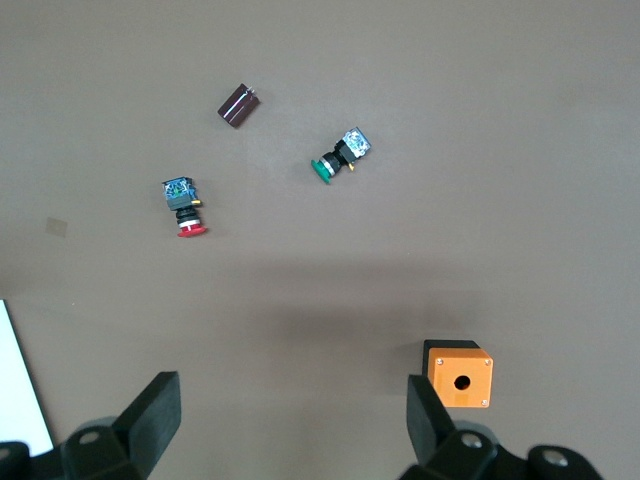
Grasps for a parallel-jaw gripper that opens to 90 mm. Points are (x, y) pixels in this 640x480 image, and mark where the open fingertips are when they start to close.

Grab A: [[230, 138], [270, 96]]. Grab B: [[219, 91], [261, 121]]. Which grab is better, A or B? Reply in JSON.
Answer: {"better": "B", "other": "slips"}

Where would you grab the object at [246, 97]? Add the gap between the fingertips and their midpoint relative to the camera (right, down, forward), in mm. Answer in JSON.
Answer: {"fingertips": [[226, 94], [253, 120]], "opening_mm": 50, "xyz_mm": [-112, -183, 525]}

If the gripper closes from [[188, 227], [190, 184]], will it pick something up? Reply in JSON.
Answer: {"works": false, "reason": "too_narrow"}

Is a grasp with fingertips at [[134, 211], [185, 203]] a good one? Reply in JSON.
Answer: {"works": false, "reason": "finger_hits_object"}

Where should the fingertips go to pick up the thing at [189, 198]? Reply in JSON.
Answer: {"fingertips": [[169, 211], [209, 200]]}

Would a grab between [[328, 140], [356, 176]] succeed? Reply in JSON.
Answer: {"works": true}

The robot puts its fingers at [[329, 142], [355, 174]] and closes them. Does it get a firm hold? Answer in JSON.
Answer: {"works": true}

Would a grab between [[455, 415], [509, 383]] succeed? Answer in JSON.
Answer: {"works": false, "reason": "slips"}

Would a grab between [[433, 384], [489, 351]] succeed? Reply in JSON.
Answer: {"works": true}

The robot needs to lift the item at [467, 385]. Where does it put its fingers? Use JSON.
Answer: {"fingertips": [[433, 384], [488, 350]]}

